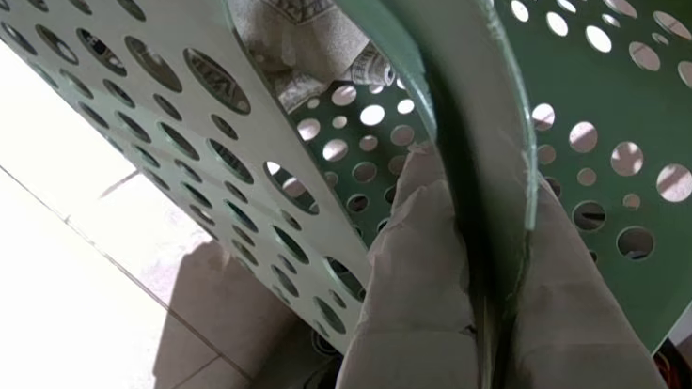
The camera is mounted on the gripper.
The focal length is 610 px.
point (x=188, y=334)/point (x=22, y=235) farther from lens: Point (x=188, y=334).
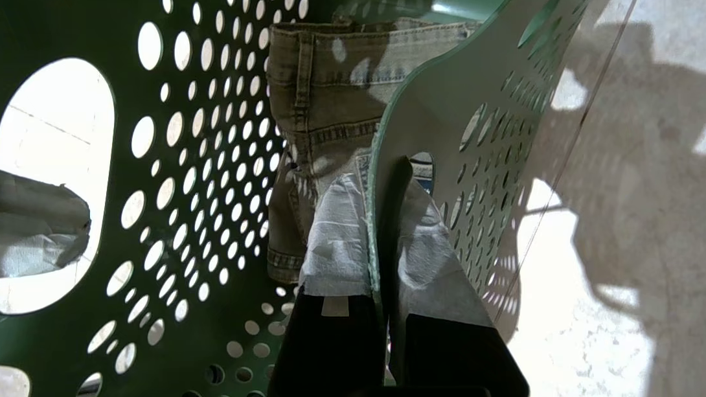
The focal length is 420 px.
point (x=63, y=375)/point (x=604, y=7) farther from lens: Point (x=604, y=7).
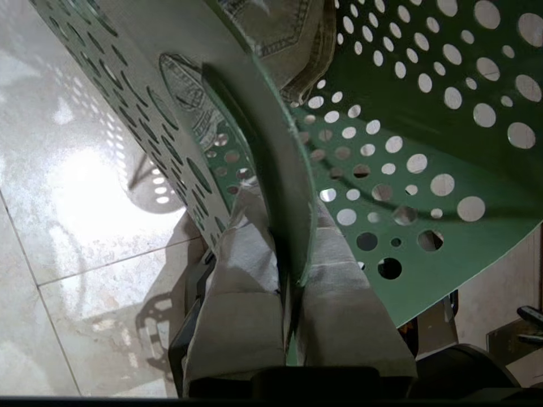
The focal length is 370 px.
point (x=423, y=202)/point (x=16, y=286) farther from lens: Point (x=16, y=286).
